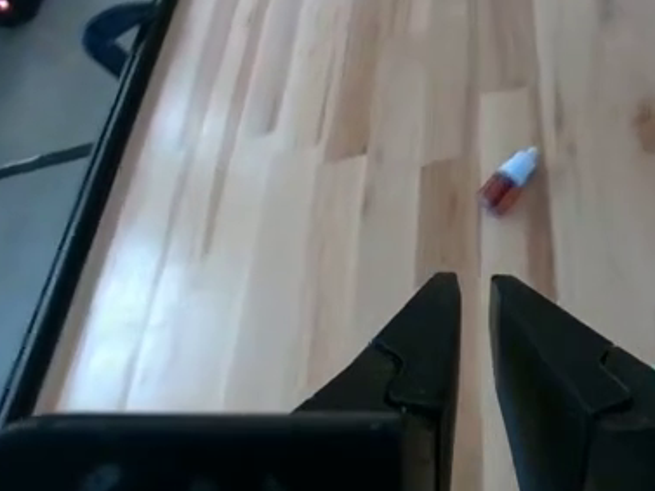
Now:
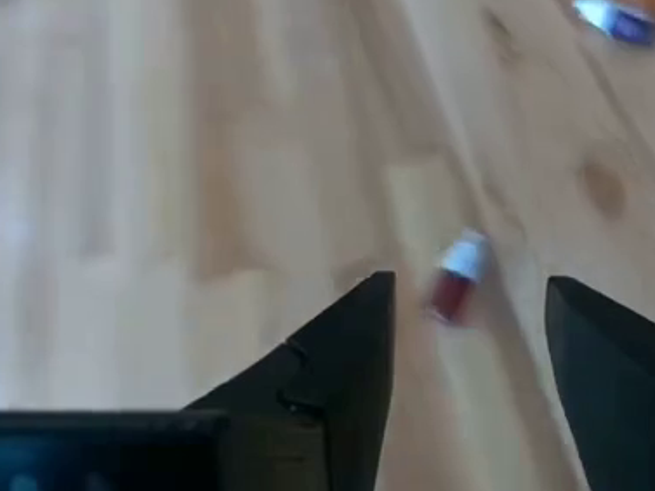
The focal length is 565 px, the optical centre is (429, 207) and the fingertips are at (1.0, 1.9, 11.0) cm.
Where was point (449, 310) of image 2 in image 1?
[495, 202]
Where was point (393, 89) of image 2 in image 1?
[503, 33]
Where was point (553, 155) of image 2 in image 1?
[617, 98]
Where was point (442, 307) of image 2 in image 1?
[491, 200]
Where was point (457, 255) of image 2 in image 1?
[512, 161]
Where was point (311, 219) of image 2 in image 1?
[417, 125]
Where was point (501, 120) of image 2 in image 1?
[582, 65]
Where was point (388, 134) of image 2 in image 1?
[490, 68]
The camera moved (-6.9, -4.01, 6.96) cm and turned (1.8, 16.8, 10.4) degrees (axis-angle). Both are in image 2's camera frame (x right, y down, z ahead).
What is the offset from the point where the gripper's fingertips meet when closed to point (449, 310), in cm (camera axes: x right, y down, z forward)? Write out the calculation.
Same point in image 1: (495, 202)
Lens distortion: small
With the camera's turn undone = (495, 202) rotated by (-1.8, -16.8, -10.4) degrees = (329, 223)
Parallax in x = 329 - 449 = -120 px
Pixels from centre = 329 - 429 = -100 px
Depth = (focal length * move right - pixels from centre * move ahead) / parallax = (565 * (-6.9) - (-100) * 6.96) / (-120) = (-3898.5 - (-696)) / (-120) = -3202.5 / (-120) = 26.7 cm
Right of the camera = (x - centre x) * depth / focal length = (449 - 429) * 26.7 / 565 = 0.9 cm
Down from the camera = (y - centre y) * depth / focal length = (310 - 207) * 26.7 / 565 = 4.9 cm
Offset = (right, down, depth) - fingertips = (0.9, 4.9, 26.7) - (1.0, 1.9, 11.0) = (-0.1, 3.0, 15.7) cm
Between the fingers? no
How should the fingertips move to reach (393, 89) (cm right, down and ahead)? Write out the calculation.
Same point in image 1: (503, 33)
Lens distortion: small
With the camera's turn undone = (503, 33) rotated by (-1.8, -16.8, -10.4) degrees = (306, 55)
Parallax in x = 306 - 393 = -87 px
Pixels from centre = 306 - 429 = -123 px
Depth = (focal length * move right - pixels from centre * move ahead) / parallax = (565 * (-6.9) - (-123) * 6.96) / (-87) = (-3898.5 - (-856.08)) / (-87) = -3042.42 / (-87) = 35.0 cm
Right of the camera = (x - centre x) * depth / focal length = (393 - 429) * 35.0 / 565 = -2.2 cm
Down from the camera = (y - centre y) * depth / focal length = (89 - 207) * 35.0 / 565 = -7.3 cm
Offset = (right, down, depth) - fingertips = (-2.2, -7.3, 35.0) - (1.0, 1.9, 11.0) = (-3.2, -9.2, 24.0) cm
Between the fingers? no
